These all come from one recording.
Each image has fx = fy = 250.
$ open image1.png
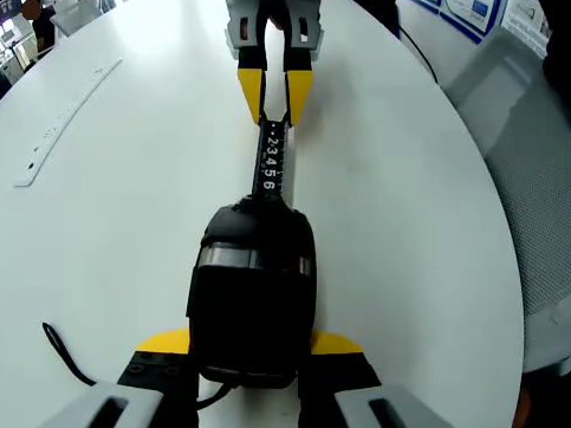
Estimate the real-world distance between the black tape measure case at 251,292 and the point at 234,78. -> ~28.5 cm
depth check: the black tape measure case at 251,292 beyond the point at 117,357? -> no
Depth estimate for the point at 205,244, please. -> ~8.2 cm
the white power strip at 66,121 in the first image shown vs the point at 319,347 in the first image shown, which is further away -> the white power strip at 66,121 in the first image shown
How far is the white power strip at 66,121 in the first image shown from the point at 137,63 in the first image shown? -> ~15.7 cm
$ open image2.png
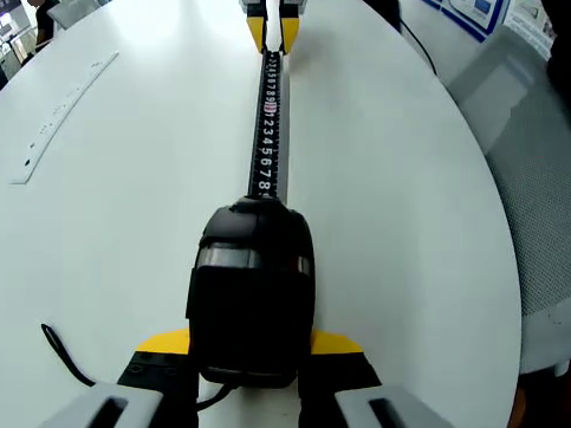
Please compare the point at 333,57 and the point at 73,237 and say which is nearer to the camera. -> the point at 73,237
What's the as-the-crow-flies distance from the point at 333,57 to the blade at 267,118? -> ~19.2 cm
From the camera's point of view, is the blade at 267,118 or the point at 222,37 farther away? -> the point at 222,37
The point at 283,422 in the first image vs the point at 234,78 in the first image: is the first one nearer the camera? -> yes
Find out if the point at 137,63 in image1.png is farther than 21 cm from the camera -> yes
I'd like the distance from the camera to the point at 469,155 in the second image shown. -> ~24.5 cm
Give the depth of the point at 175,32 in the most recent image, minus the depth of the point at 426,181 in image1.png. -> 12.7 cm
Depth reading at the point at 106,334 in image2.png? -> ~12.7 cm
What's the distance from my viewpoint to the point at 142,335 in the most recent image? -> ~13.2 cm
